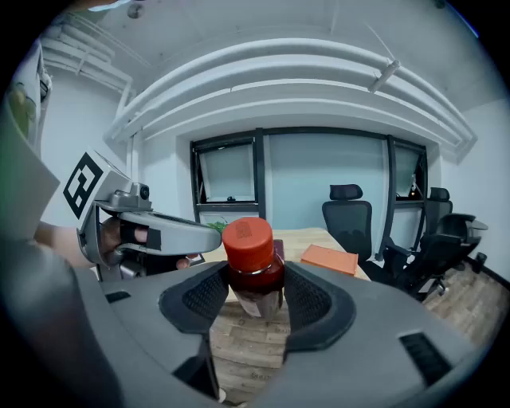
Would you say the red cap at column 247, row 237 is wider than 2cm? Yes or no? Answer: yes
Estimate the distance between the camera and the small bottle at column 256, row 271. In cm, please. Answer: 8.6
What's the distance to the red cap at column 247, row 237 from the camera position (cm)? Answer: 8.5
